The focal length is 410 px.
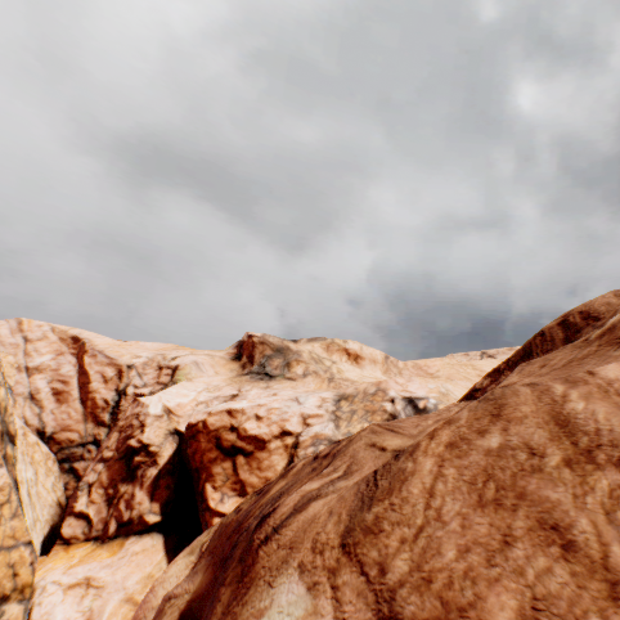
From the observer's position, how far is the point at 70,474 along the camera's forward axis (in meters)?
34.0

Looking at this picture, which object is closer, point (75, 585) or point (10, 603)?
point (10, 603)

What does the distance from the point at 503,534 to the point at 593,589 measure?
2.51ft

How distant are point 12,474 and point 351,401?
20150 mm

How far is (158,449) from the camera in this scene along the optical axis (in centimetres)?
2719

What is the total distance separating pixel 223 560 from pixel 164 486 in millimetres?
19673

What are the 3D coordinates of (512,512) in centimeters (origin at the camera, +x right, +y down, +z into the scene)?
(196, 197, 367)

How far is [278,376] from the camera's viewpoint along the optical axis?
36.2 m

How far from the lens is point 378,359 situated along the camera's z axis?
42.5m

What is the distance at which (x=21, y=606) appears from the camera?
20063 millimetres

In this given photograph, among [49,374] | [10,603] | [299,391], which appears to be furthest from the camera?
[49,374]

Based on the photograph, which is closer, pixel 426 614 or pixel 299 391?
pixel 426 614

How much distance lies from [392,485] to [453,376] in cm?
3885

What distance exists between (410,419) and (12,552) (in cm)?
2253

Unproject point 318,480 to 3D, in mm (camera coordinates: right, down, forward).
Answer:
(152, 2805, 6473)

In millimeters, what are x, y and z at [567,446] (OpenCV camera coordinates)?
(2788, 1494, 4113)

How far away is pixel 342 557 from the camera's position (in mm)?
4070

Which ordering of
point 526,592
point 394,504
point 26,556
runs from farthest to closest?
point 26,556, point 394,504, point 526,592

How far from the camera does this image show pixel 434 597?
10.6 ft

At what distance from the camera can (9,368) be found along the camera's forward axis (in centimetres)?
3768

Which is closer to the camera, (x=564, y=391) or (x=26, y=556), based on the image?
(x=564, y=391)

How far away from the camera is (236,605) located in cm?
461

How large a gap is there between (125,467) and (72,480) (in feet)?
34.4
